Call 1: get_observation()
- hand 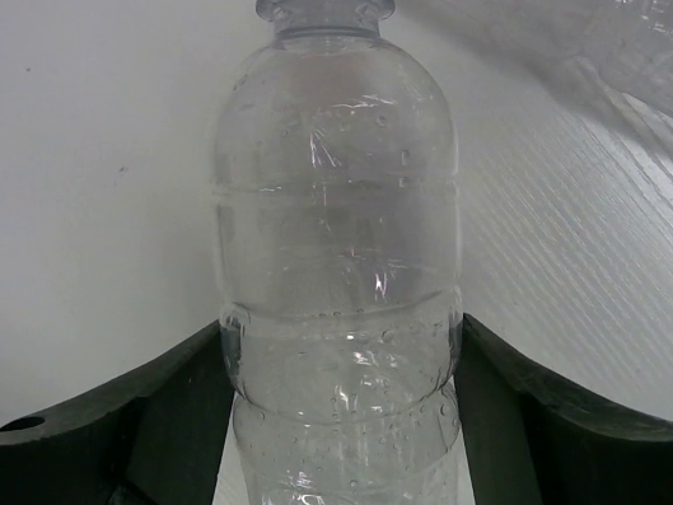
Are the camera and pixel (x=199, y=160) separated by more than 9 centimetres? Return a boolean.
true
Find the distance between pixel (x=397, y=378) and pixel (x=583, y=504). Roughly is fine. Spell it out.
six centimetres
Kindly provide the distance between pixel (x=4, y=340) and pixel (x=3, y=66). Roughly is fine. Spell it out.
thirteen centimetres
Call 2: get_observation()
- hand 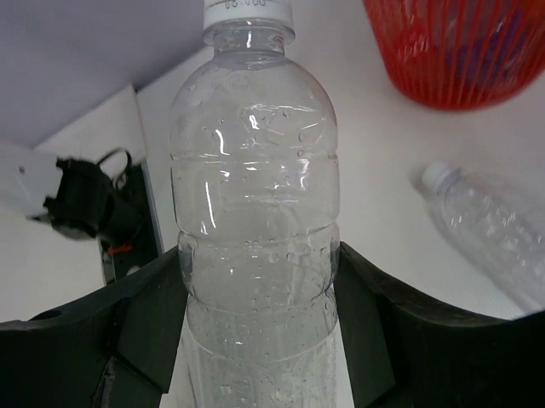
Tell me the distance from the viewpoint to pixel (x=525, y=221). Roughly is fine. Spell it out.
thirty-one centimetres
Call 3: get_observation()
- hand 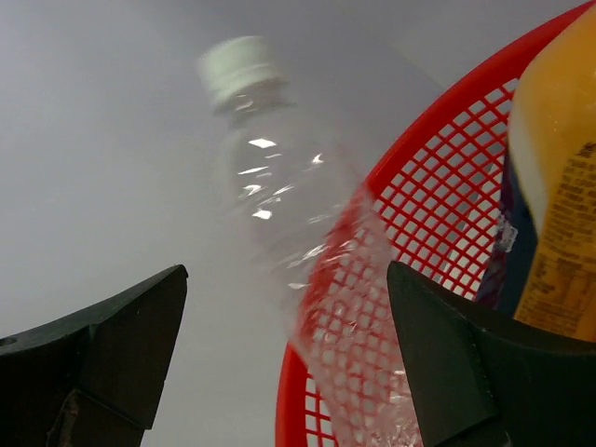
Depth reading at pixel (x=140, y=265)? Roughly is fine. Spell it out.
forty centimetres
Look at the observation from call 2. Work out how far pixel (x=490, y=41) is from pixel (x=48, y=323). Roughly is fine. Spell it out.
thirty-four centimetres
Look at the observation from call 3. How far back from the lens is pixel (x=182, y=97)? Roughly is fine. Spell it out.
forty-one centimetres
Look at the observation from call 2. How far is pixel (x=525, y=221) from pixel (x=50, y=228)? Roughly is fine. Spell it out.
sixty-seven centimetres
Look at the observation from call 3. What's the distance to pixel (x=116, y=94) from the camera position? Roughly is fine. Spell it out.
thirty-nine centimetres
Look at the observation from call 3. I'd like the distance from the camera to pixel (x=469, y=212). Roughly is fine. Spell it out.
twenty-seven centimetres
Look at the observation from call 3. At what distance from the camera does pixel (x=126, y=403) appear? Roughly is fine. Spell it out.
ten centimetres
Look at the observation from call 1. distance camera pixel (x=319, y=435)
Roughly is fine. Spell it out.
twelve centimetres
